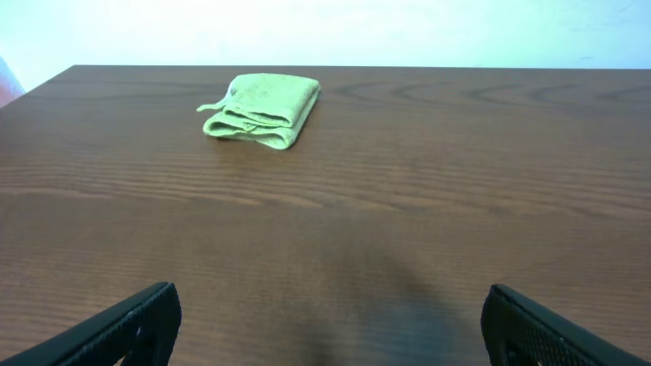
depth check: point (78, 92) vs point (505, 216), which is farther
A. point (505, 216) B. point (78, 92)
B
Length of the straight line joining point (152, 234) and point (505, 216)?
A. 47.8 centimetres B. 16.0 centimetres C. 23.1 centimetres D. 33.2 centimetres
D
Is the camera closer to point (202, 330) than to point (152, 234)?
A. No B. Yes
B
